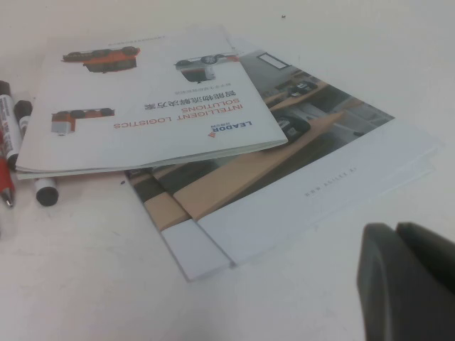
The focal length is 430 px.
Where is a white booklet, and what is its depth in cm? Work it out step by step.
Position in the image: (169, 99)
Edge pixels: (33, 109), (255, 89)
Apparent span = sqrt((255 - 33)**2 + (109 - 89)**2) = 223 px
Real span ~ 22.4 cm
Distance from the camera = focal length * real span / apparent span = 430 * 22.4 / 223 = 43.2 cm
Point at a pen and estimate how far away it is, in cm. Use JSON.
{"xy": [46, 192], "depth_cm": 32.7}
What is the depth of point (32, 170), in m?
0.33
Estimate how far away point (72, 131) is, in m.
0.40
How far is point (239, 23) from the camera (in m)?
0.59
